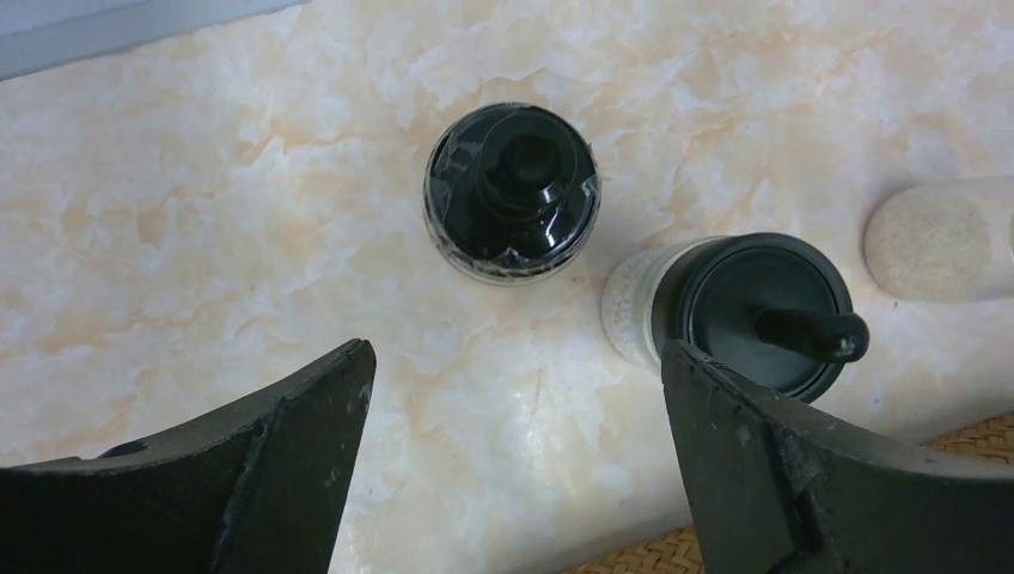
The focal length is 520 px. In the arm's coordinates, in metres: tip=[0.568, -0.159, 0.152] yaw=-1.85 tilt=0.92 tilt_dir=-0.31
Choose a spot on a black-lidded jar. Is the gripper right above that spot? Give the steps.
Black-lidded jar: pixel (512, 176)
Where the gripper would land: (505, 335)
Error right in the image ~ -0.002 m
Error up in the image ~ 0.048 m
Image right, in the arm's axes = (cos(yaw), sin(yaw)) = (cos(-1.85), sin(-1.85)) = (-0.276, -0.961)
Image up, in the arm's axes = (-sin(yaw), cos(yaw)) = (0.961, -0.276)
Move = error right * image right + error up * image up = -0.002 * (-0.276, -0.961) + 0.048 * (0.961, -0.276) = (0.047, -0.011) m
Goal = tip + move = (0.568, -0.159) + (0.047, -0.011) = (0.615, -0.170) m
Length of the move = sqrt(0.047**2 + (-0.011)**2) = 0.048 m
Lined up (within 0.02 m)? 0.048 >= 0.02, so no
